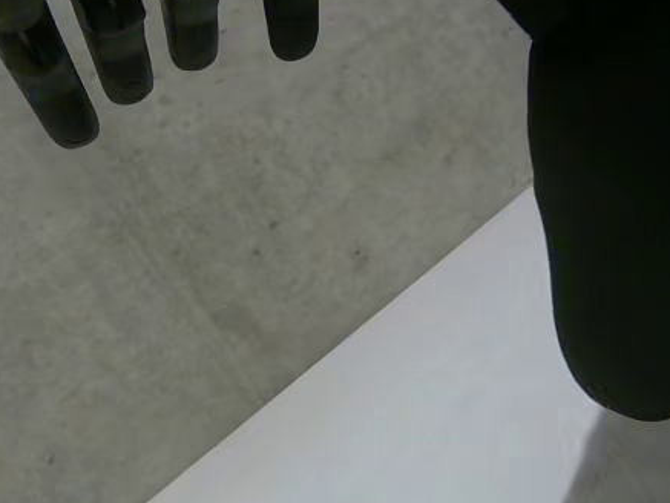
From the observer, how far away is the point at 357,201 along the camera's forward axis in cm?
78.1

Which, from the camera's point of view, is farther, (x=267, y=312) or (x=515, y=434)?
(x=267, y=312)

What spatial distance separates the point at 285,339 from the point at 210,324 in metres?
0.094

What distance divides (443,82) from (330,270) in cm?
32.5

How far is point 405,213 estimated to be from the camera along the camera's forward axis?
81.1 cm

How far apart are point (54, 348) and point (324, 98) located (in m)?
0.436

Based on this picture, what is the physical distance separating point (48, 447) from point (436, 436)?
0.404m

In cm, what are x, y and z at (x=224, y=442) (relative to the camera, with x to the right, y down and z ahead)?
(-12.4, 21.4, 65.7)

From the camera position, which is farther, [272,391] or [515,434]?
[272,391]

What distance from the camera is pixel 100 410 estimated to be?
0.613 m

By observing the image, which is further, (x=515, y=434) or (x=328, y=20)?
(x=328, y=20)

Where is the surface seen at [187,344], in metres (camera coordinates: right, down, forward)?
(-0.165, 0.104, 0.663)

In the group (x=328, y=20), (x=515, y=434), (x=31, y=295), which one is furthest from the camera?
(x=328, y=20)

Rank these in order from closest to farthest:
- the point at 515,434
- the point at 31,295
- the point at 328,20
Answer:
the point at 515,434 → the point at 31,295 → the point at 328,20

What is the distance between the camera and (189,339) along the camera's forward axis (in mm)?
664

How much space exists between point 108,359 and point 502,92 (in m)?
0.663

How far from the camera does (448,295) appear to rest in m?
0.681

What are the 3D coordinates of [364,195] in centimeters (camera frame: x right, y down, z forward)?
(3.7, -7.1, 78.6)

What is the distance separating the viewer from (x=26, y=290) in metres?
0.596

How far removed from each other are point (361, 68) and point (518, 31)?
0.294 m

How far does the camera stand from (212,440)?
0.661 m

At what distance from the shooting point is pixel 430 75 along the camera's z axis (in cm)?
85.4

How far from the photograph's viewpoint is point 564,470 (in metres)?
0.319
